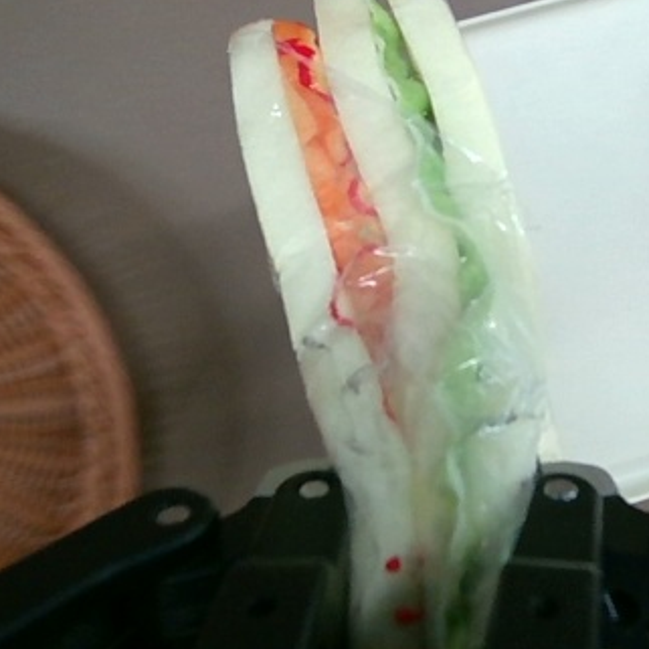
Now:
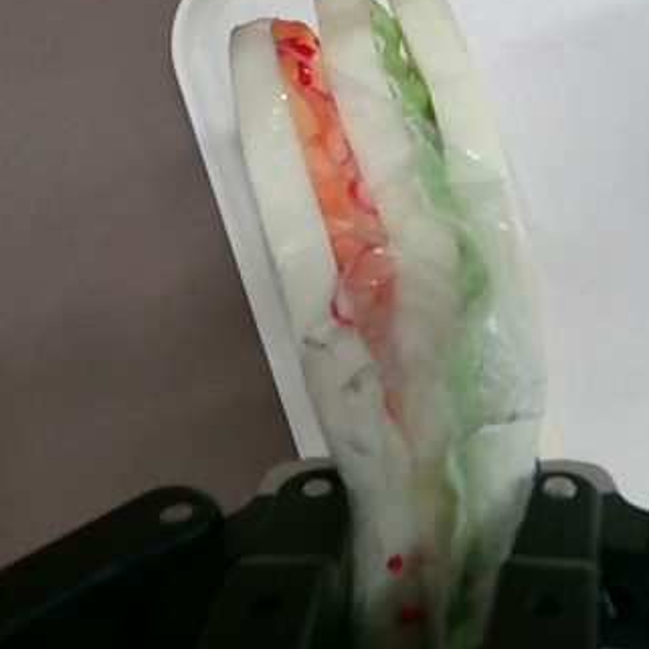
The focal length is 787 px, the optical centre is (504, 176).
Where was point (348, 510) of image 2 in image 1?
on the gripper
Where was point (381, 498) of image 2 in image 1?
moved
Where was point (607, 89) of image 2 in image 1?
out of view
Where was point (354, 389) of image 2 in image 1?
moved
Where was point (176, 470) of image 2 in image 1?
hidden
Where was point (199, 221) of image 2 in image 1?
hidden
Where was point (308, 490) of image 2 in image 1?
on the gripper
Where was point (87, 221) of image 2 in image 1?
hidden
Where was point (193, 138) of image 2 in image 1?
hidden
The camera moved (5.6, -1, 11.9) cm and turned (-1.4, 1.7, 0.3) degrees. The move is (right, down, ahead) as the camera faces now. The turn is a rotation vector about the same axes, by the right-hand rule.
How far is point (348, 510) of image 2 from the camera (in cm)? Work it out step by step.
In image 1: it moves with the camera, so can't triangulate
Estimated depth ~ 11.6 cm
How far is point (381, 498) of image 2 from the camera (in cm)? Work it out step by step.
In image 1: it moved, so can't triangulate
Estimated depth ~ 11.2 cm
